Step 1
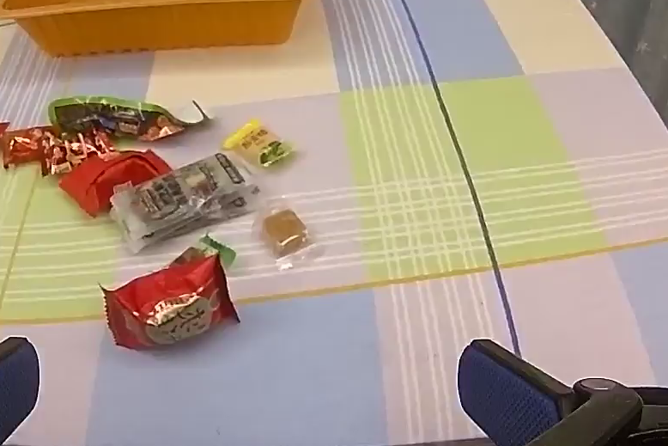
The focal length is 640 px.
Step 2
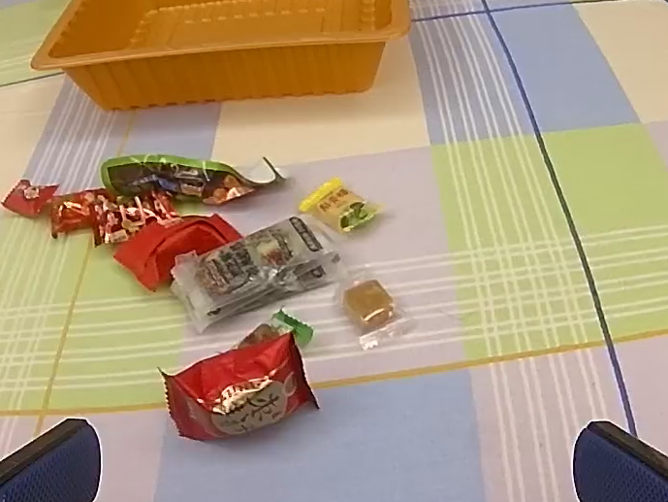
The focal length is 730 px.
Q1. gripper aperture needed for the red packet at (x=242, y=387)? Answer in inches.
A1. 1.5 in.

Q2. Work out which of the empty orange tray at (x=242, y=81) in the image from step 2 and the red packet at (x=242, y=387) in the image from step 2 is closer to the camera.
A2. The red packet.

